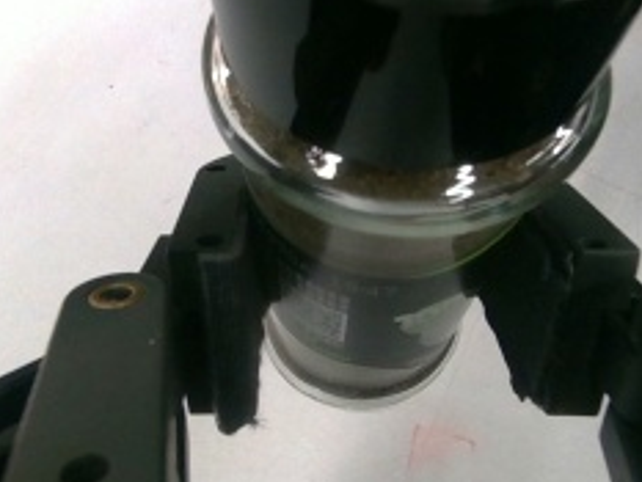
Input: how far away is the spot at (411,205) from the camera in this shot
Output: 2.8 inches, roughly.
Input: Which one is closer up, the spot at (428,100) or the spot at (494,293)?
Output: Should be the spot at (428,100).
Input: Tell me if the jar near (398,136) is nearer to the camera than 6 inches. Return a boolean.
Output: True
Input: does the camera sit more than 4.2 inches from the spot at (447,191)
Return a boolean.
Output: False
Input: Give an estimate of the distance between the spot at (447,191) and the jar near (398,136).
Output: ~0.4 inches
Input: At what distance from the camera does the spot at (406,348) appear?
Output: It's about 4.3 inches away.
